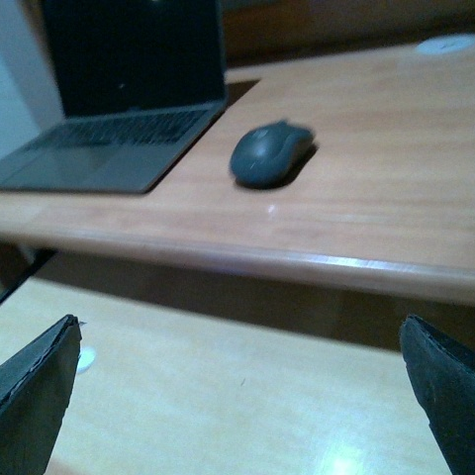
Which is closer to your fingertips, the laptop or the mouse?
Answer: mouse
